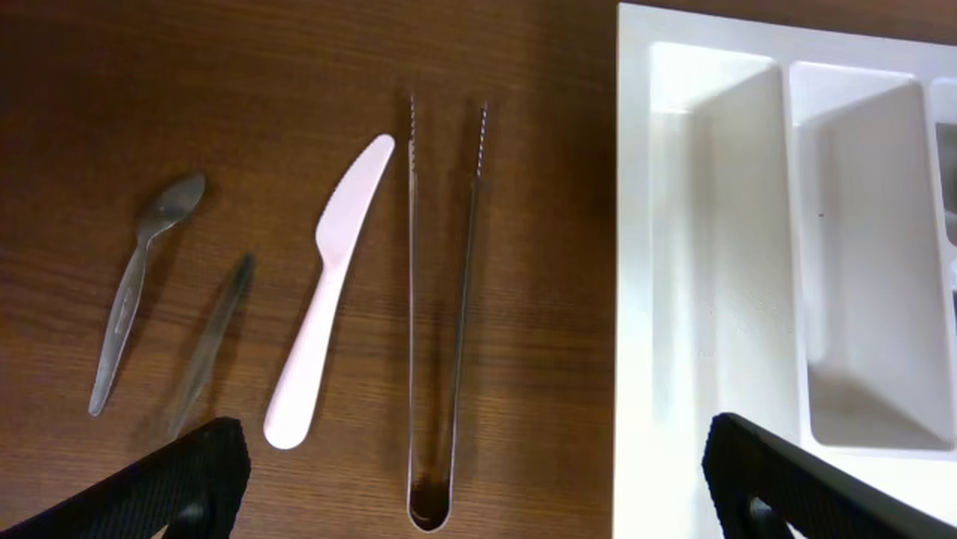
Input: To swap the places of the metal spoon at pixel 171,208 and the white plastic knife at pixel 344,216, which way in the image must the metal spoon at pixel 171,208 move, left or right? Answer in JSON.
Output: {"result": "right"}
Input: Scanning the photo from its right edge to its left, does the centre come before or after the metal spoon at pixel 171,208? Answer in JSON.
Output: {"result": "before"}
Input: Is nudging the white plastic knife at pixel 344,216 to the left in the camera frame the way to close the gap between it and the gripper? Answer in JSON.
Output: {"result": "no"}
